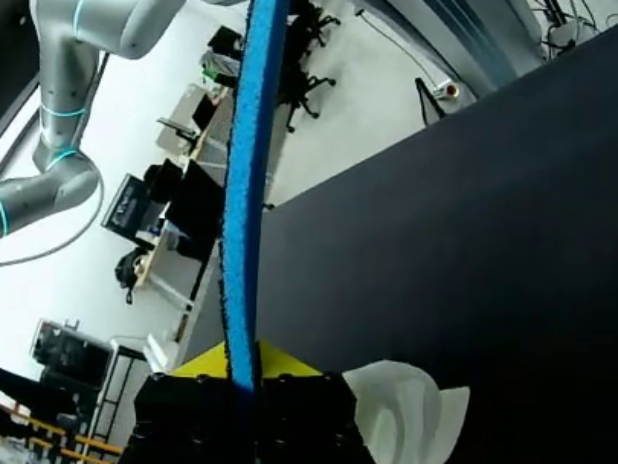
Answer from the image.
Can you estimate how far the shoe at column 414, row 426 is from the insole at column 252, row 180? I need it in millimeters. 225 millimeters.
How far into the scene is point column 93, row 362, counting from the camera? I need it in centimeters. 196.2 centimeters.
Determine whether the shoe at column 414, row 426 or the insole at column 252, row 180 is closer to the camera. The insole.
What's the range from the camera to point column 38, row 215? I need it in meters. 0.434 meters.
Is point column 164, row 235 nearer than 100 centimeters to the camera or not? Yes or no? No.
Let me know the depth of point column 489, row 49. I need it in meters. 0.522 meters.
